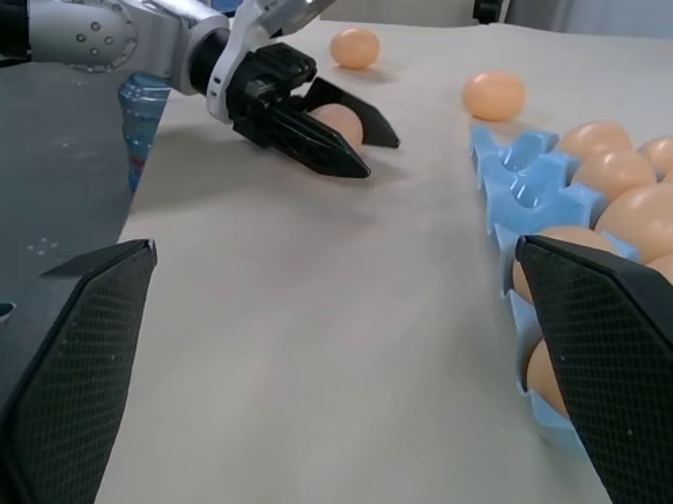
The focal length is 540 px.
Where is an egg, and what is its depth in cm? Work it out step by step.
Position in the image: (492, 95)
Opposite edges: (464, 96), (525, 96)
Apparent span = 525 - 464 = 61 px
Physical span ≈ 4.9 cm
Depth = focal length · physical span / apparent span = 540 · 4.9 / 61 = 43.4 cm
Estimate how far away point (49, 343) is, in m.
0.064
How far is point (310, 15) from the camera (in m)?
0.335
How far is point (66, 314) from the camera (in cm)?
6.9
